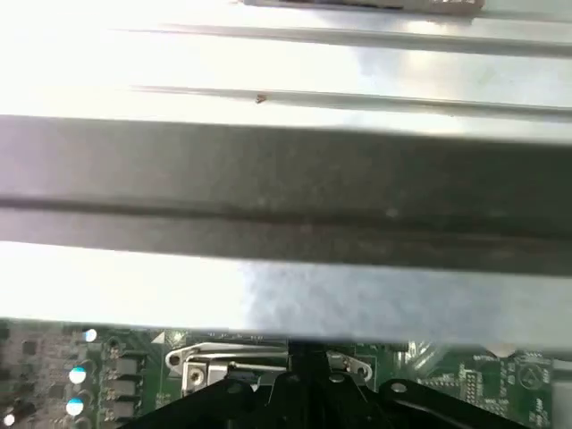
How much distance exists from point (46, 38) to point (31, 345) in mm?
178

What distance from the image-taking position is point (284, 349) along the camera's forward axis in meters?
0.17

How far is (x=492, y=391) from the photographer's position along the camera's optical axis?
175mm

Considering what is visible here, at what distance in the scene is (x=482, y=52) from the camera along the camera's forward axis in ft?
0.69

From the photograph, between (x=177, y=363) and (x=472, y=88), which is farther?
(x=472, y=88)

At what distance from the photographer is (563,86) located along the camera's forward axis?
21.0 centimetres

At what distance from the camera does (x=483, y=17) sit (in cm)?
21.2

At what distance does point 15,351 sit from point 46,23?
0.623ft

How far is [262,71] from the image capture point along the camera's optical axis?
0.21 m

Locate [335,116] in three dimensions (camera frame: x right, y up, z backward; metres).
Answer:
(0.031, 0.061, -0.212)

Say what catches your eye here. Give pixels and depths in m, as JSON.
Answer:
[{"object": "circuit board", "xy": [126, 366], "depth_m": 0.171}]

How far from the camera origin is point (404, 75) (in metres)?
0.21

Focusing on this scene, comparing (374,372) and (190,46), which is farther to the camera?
(190,46)

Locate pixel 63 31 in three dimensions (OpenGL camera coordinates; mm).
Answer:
(-134, 114, -214)

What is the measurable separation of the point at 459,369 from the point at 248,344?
4.19 inches

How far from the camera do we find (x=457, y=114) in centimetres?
21.1

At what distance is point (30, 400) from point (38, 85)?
0.18 meters
